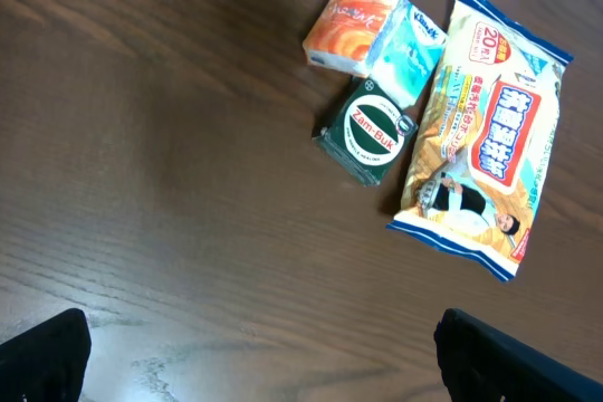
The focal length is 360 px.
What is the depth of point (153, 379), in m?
0.265
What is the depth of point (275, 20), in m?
0.290
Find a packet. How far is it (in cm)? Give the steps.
Position in the image: (486, 137)
Edges: (453, 253), (520, 26)
Size in pixels = sqrt((520 - 453)**2 + (253 - 26)**2) = 237 px
Physical size ~ 21.7 cm
Depth = focal length * physical size / size in pixels = 360 * 21.7 / 237 = 33.0 cm
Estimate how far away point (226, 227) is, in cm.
28.0
